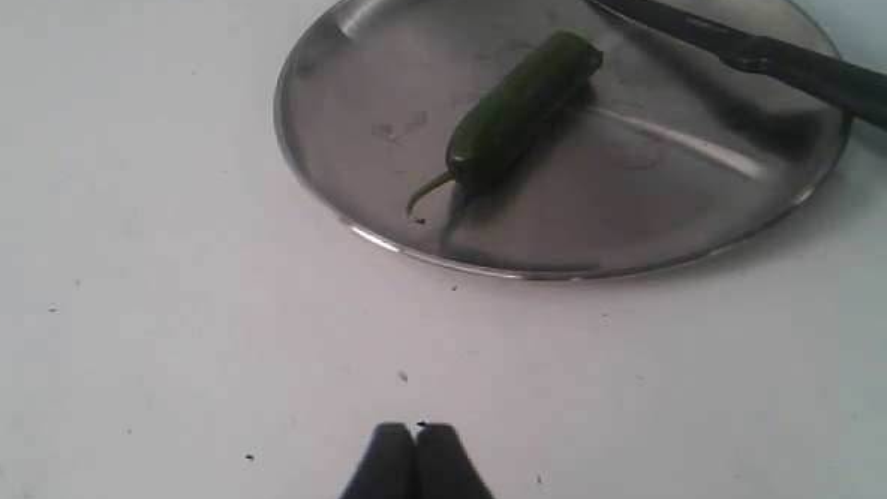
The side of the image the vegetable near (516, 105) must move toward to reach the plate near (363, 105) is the left.
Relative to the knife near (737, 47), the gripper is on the left.
